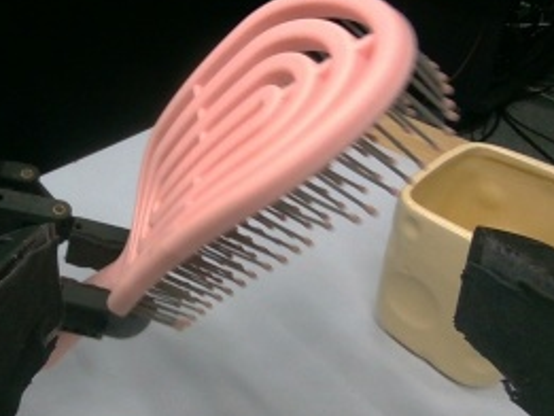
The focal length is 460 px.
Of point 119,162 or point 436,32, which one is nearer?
point 119,162

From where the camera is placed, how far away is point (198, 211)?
4.21 inches

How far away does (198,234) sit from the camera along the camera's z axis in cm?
10.6

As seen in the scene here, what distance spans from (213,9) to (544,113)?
1200 mm

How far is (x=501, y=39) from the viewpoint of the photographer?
1.567 metres

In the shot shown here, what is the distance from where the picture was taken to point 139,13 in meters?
1.221

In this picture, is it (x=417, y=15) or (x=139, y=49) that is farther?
(x=417, y=15)

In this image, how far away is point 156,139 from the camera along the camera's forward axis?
0.497 feet

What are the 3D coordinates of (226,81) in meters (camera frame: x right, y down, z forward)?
(-0.015, -0.035, 0.129)

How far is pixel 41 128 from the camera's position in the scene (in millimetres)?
1209

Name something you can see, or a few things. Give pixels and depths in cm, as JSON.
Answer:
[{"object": "brush", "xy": [262, 128], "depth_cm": 10.8}, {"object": "cup", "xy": [427, 281], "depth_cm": 25.9}]

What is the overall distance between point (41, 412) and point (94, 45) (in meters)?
1.129

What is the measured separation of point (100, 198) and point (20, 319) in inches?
15.27

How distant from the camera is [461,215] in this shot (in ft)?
1.029

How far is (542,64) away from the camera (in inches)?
72.63

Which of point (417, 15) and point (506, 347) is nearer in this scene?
point (506, 347)

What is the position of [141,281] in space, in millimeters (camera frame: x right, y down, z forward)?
(-37, 20, 122)

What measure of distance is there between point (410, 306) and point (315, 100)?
208 mm
